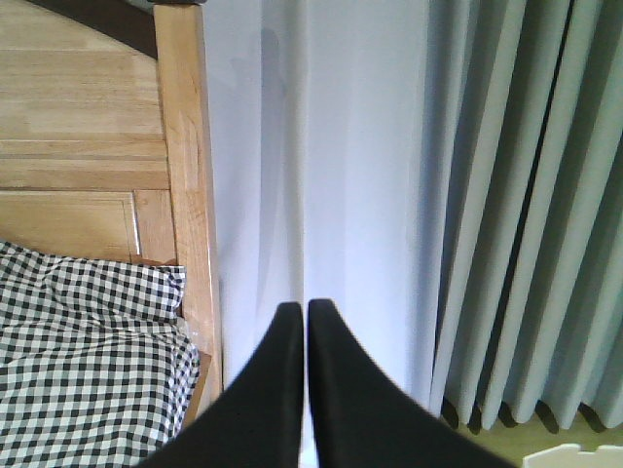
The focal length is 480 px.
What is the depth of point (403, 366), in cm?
103.2
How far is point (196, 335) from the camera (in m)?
0.91
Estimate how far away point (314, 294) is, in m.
0.96
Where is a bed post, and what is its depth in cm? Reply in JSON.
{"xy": [178, 21], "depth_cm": 71.7}
